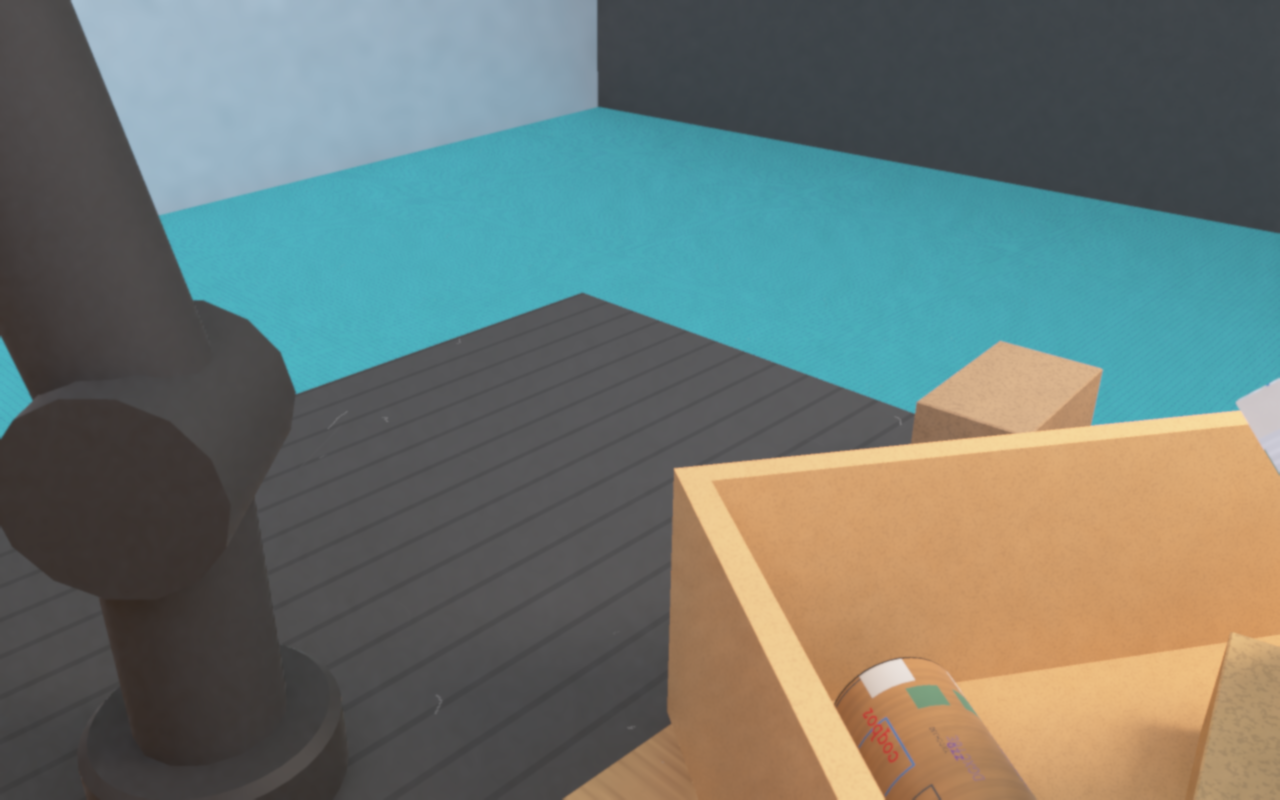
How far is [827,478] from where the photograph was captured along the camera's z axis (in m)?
0.437

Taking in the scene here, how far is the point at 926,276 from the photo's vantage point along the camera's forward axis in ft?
9.297

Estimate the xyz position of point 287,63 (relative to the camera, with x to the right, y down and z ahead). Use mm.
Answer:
(-1058, -1010, 3402)

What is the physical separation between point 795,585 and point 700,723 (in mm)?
68

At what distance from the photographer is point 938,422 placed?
54.1 centimetres

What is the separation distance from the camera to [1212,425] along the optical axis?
0.470 metres

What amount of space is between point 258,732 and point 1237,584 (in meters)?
0.423

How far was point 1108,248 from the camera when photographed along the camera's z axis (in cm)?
304.4

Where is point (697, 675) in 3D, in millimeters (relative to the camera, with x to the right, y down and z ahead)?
(22, 103, 425)

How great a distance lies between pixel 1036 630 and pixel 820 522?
12.7 cm

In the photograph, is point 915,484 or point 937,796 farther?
point 915,484

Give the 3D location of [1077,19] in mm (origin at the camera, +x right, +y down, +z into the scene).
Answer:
(1279, -1112, 3314)

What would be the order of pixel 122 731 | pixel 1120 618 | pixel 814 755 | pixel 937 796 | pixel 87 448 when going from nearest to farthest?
1. pixel 814 755
2. pixel 87 448
3. pixel 937 796
4. pixel 122 731
5. pixel 1120 618

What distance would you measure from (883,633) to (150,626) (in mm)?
286

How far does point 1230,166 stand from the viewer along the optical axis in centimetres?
319.4

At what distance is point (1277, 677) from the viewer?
1.400ft

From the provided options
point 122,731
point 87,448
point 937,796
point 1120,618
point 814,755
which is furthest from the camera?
point 1120,618

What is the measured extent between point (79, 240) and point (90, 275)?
11 millimetres

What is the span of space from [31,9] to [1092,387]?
1.598 feet

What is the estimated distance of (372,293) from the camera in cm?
268.8

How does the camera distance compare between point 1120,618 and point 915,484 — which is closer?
point 915,484

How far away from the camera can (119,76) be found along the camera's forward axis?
9.897ft
